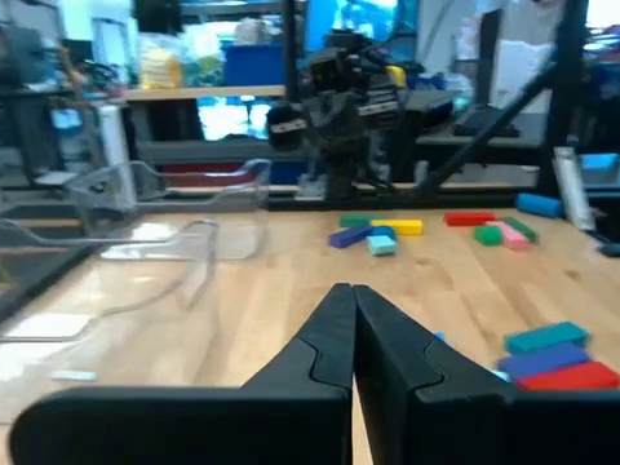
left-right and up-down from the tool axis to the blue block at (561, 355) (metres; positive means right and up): [0.191, -0.150]
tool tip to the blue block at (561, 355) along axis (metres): 0.189
